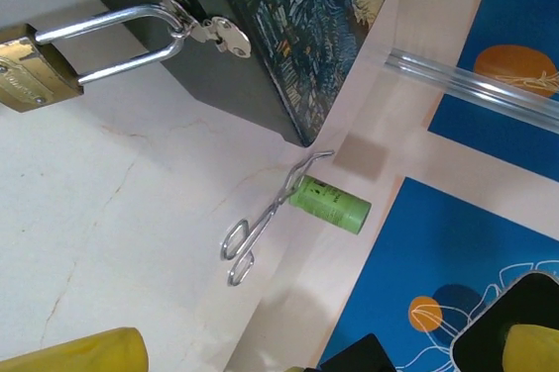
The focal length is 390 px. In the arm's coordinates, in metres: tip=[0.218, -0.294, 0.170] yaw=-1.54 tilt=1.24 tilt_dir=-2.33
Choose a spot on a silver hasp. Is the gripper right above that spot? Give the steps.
Silver hasp: at (214, 32)
Where the gripper would land: left of the image
Offset right in the image ≈ 0.079 m
Offset up in the image ≈ -0.004 m
Image right, in the arm's axes = (cos(yaw), sin(yaw)) = (cos(-1.54), sin(-1.54)) = (0.031, -1.000)
Image up, in the arm's axes = (-sin(yaw), cos(yaw)) = (1.000, 0.031)
Move = offset right * image right + offset up * image up = 0.079 * (0.031, -1.000) + (-0.004) * (1.000, 0.031) = (-0.002, -0.079) m
New position = tip + move = (0.218, -0.294) + (-0.002, -0.079) = (0.216, -0.373) m
Distance to move = sqrt((-0.002)^2 + (-0.079)^2) = 0.079 m
Lined up (within 0.02 m)? 0.079 >= 0.02, so no
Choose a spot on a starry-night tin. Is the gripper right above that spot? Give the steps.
Starry-night tin: at (286, 24)
Where the gripper would land: left of the image
Offset right in the image ≈ 0.105 m
Offset up in the image ≈ -0.017 m
Image right, in the arm's axes = (cos(yaw), sin(yaw)) = (cos(-1.54), sin(-1.54)) = (0.031, -1.000)
Image up, in the arm's axes = (-sin(yaw), cos(yaw)) = (1.000, 0.031)
Move = offset right * image right + offset up * image up = 0.105 * (0.031, -1.000) + (-0.017) * (1.000, 0.031) = (-0.014, -0.106) m
New position = tip + move = (0.218, -0.294) + (-0.014, -0.106) = (0.204, -0.400) m
Distance to move = sqrt((-0.014)^2 + (-0.106)^2) = 0.107 m
Lined up (within 0.02 m)? 0.107 >= 0.02, so no
